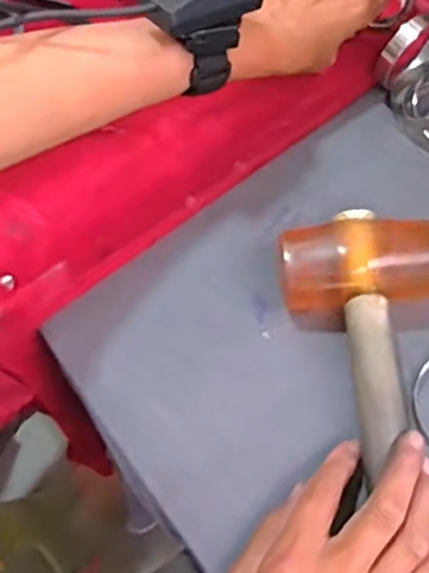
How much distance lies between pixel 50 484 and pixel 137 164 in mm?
787

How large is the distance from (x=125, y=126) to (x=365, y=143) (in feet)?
0.61

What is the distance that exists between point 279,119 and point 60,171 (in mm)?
165

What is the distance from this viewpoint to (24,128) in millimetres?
354

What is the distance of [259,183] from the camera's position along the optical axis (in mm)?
512

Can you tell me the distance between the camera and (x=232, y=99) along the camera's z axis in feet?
1.70

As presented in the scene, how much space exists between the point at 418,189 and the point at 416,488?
0.718ft

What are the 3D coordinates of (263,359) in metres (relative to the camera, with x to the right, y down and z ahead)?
(0.033, 0.046, 0.466)

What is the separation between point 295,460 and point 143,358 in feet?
0.38

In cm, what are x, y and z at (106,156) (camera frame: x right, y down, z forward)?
(-7.7, -9.5, 49.5)

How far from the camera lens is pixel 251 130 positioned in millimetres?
506

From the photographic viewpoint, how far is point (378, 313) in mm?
434

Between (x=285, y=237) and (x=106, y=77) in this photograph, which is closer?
(x=106, y=77)

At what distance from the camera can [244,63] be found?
0.43m

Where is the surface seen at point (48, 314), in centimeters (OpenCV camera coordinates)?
(-10.8, 1.5, 47.7)

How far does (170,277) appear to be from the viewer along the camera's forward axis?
482 millimetres

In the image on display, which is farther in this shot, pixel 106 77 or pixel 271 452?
pixel 271 452

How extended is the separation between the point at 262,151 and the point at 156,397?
0.19 metres

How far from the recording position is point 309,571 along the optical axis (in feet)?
1.23

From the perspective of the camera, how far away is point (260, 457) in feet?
1.46
